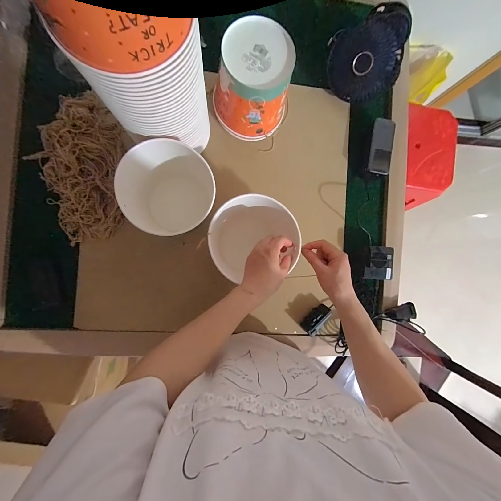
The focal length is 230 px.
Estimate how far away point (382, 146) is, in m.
0.541
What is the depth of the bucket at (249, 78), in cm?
47.6
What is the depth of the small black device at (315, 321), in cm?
54.1
